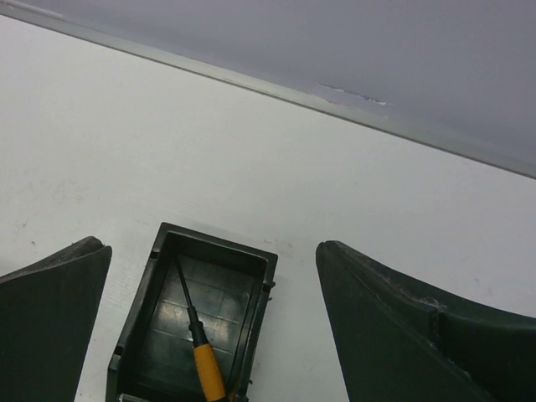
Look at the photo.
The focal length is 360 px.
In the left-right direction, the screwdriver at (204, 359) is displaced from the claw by 1 cm to the left.
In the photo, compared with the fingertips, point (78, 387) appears lower.
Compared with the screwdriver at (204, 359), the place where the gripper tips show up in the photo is higher.
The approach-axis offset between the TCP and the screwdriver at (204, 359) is 3 cm.
